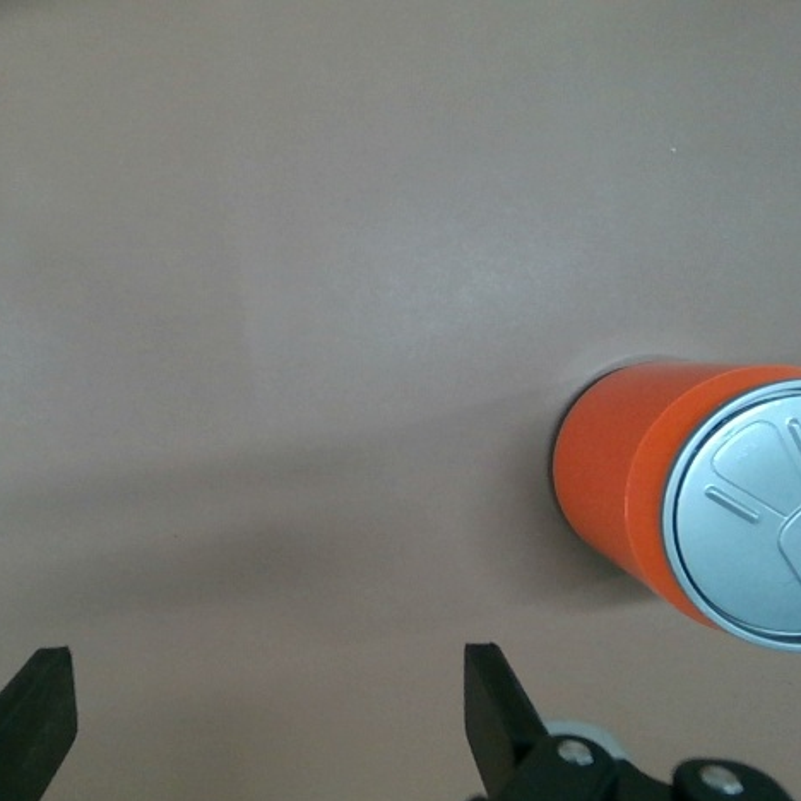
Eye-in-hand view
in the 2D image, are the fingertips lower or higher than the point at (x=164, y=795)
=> Higher.
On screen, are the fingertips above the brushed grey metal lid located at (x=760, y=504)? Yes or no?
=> No.
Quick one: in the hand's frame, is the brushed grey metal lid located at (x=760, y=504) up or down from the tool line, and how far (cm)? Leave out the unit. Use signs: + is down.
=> 2.2
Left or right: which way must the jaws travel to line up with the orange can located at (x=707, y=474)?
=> right
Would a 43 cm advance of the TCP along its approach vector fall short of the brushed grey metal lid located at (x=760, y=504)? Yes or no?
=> No.
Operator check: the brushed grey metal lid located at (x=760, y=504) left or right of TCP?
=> right
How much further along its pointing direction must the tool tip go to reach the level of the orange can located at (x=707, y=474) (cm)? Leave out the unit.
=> 23.1
